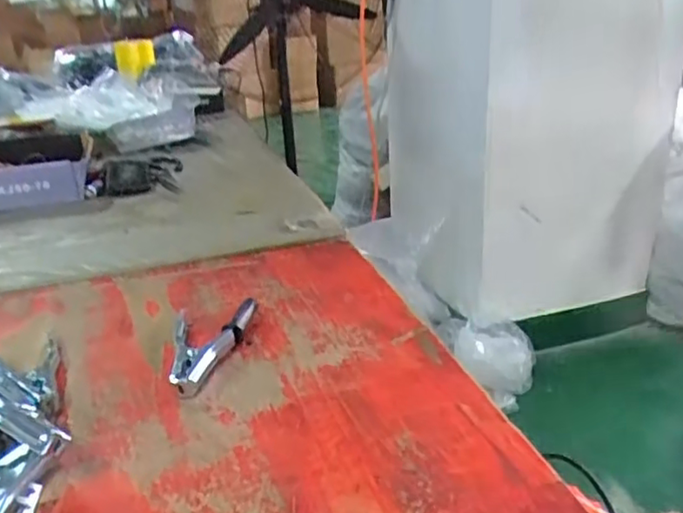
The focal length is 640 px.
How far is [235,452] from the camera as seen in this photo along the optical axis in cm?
49.3

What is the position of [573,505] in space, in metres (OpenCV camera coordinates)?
(0.157, 0.168, 0.435)

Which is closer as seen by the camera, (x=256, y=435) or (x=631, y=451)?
(x=256, y=435)

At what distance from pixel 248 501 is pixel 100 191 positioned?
2.702 ft

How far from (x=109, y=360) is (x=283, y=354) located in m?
0.17

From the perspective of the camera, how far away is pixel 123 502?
454 millimetres

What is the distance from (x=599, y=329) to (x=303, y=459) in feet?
6.14

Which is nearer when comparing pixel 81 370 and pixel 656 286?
pixel 81 370

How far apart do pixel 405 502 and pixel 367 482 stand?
3.3cm

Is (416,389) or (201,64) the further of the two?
(201,64)

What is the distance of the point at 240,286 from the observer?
2.582 ft

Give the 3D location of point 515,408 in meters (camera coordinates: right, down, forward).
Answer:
(0.487, 0.424, 1.801)

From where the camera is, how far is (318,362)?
1.996 ft

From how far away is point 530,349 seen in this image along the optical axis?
1858 millimetres

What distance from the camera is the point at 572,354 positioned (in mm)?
2063

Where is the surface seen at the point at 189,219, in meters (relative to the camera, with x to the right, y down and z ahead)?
(-0.241, -0.058, 1.014)

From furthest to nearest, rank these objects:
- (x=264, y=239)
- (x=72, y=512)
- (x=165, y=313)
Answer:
1. (x=264, y=239)
2. (x=165, y=313)
3. (x=72, y=512)

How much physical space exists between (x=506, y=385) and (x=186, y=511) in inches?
58.78

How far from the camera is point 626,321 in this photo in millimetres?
2172

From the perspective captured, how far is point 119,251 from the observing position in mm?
890

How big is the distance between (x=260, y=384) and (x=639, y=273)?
1.99m

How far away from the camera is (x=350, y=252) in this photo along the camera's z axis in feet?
2.83

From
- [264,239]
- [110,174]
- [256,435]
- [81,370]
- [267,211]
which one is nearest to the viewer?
[256,435]
